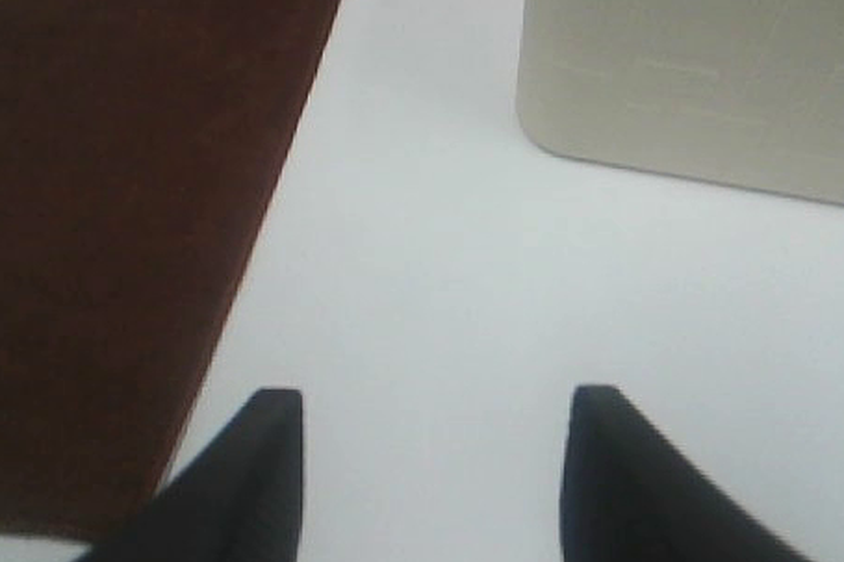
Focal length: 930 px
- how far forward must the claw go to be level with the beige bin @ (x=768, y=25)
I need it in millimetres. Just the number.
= 267
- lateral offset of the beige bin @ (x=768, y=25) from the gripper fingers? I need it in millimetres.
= right 138
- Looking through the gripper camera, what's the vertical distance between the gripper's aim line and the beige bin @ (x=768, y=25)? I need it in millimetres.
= up 11
